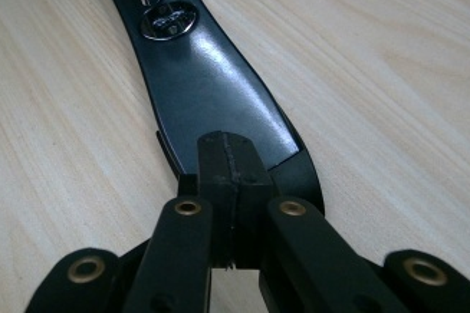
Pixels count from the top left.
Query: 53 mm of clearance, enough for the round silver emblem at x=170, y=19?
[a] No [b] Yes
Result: [b] Yes
